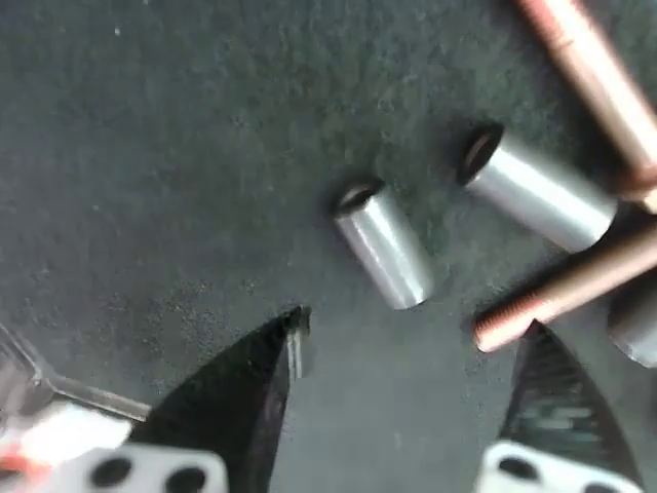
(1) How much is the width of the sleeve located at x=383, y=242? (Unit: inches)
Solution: 0.7 inches
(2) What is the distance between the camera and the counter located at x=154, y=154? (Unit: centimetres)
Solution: 14.2 centimetres
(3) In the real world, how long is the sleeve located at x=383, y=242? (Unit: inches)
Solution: 1.7 inches
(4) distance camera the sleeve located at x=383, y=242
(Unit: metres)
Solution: 0.136 metres
